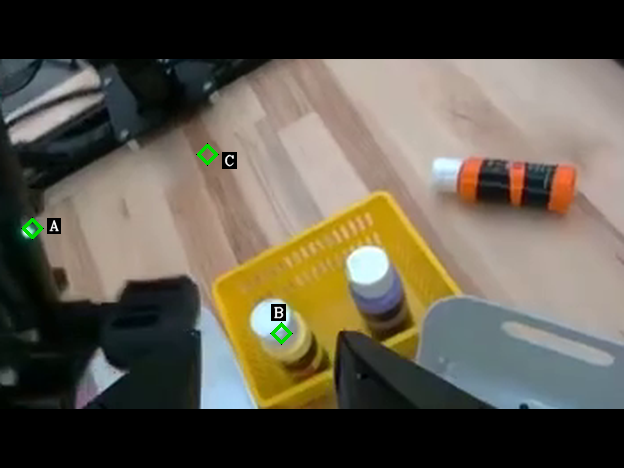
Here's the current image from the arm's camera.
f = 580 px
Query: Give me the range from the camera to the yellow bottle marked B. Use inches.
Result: 14.4 inches
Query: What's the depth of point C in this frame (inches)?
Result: 24.0 inches
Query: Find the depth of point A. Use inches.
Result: 9.2 inches
